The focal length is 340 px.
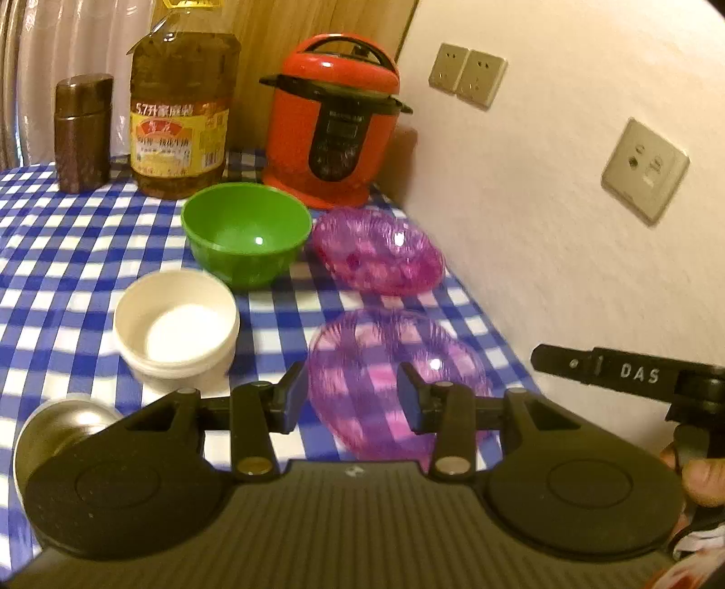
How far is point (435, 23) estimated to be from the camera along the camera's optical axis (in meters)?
0.502

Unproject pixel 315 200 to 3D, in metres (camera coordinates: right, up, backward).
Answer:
(-0.066, 0.145, -0.555)

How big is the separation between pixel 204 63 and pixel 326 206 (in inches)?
12.26

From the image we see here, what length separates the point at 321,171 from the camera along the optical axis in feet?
1.656

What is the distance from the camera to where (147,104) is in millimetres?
364

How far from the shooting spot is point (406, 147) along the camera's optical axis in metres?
0.635

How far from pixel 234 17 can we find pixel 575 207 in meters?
0.641

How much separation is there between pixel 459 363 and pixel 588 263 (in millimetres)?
197

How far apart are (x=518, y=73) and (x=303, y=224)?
1.240 ft

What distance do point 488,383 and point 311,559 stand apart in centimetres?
37.7

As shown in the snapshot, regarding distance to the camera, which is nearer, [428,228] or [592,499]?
[592,499]

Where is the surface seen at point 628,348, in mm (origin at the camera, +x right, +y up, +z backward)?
(304, -69, -277)

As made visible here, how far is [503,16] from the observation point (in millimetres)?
365

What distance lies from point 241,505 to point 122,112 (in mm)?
716

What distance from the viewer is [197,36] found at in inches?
13.19

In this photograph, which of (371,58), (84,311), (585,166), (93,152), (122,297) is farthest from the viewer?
(371,58)

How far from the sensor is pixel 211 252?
31.0 centimetres

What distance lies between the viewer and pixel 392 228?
1.668 ft

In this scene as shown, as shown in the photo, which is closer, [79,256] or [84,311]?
[84,311]

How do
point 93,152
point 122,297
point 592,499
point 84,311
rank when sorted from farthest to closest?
point 93,152, point 84,311, point 122,297, point 592,499

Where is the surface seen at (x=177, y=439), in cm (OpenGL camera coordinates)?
(-4.1, -3.5, -6.4)

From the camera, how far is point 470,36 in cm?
43.5

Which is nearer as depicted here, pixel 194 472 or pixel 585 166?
pixel 194 472
